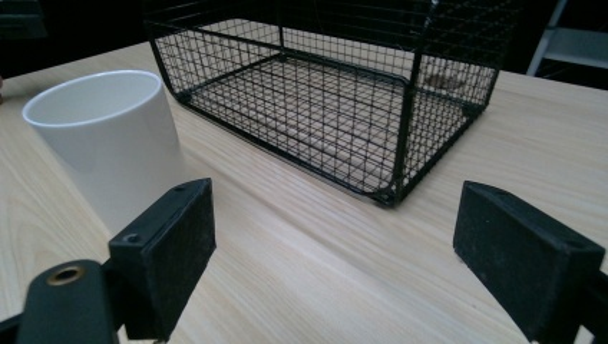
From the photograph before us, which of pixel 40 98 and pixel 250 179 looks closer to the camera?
pixel 40 98

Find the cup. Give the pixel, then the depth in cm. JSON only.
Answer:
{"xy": [108, 135], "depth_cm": 16.0}

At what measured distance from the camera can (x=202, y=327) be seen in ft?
0.57

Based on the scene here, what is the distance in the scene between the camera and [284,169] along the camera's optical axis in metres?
0.28

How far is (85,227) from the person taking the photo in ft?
0.78

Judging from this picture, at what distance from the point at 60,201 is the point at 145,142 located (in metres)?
0.15

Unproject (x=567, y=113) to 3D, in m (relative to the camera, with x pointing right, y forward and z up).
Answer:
(0.289, 0.339, 0.063)

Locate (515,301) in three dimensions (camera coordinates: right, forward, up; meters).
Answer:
(0.049, 0.071, -0.030)

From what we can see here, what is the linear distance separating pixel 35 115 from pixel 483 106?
1.252ft

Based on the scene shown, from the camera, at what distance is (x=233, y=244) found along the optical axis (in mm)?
220

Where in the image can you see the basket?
(323,92)

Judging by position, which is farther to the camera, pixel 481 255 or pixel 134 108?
pixel 134 108

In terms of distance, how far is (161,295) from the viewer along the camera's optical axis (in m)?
0.06

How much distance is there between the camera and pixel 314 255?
0.21 meters

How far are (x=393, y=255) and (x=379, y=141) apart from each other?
0.14 m

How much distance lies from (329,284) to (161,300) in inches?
5.66

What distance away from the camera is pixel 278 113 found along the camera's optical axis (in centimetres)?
36.3

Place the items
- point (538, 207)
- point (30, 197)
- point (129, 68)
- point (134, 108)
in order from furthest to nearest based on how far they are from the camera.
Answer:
1. point (129, 68)
2. point (30, 197)
3. point (538, 207)
4. point (134, 108)

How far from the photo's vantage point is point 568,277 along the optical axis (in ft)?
0.19
